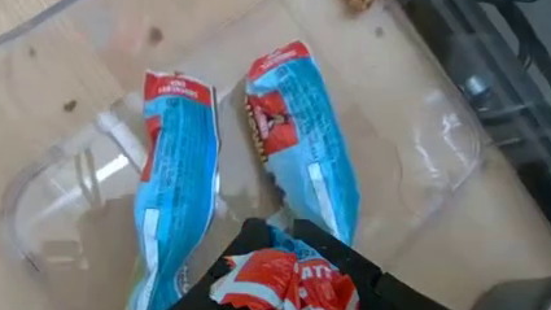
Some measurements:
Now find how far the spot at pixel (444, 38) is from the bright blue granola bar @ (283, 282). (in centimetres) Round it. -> About 21 cm.
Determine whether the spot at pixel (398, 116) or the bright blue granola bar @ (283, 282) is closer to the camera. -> The bright blue granola bar @ (283, 282).
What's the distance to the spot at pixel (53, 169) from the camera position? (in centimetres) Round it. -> About 18 cm.
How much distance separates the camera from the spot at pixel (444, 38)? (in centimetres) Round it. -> About 24 cm.
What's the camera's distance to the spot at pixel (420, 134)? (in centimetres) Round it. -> About 24 cm.
